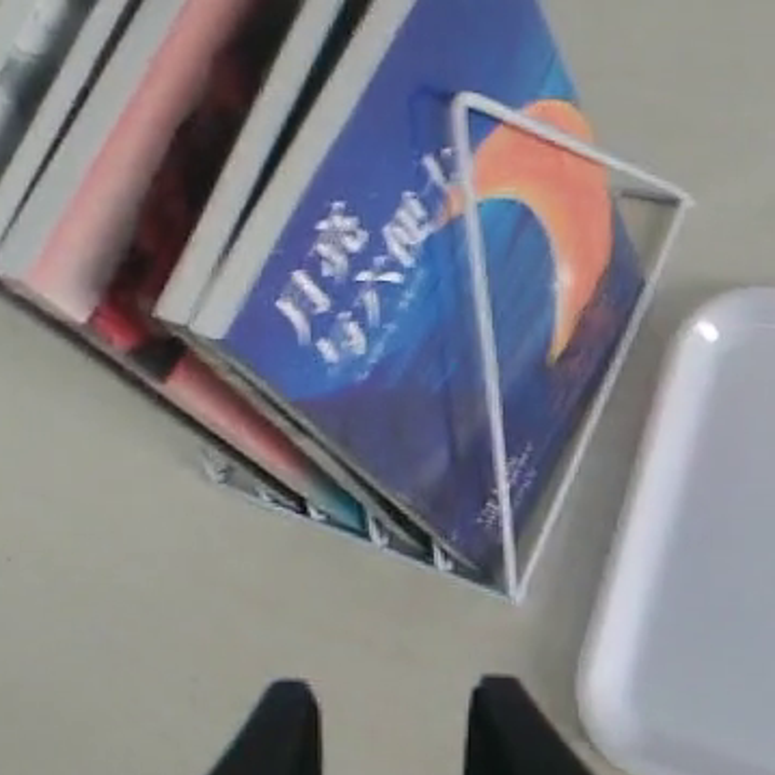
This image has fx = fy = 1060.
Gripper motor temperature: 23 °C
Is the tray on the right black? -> No, the tray on the right is white.
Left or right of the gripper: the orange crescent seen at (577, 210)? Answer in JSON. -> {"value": "right"}
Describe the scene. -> Several books stand in a white wire rack on a plain, light-coloured surface. The front book has a blue cover with an orange crescent shape and white writing. Part of a pale tray is on the right, and dark gripper fingers show at the bottom.
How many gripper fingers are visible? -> Two gripper fingers are visible at the bottom edge.
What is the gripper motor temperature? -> 23 °C
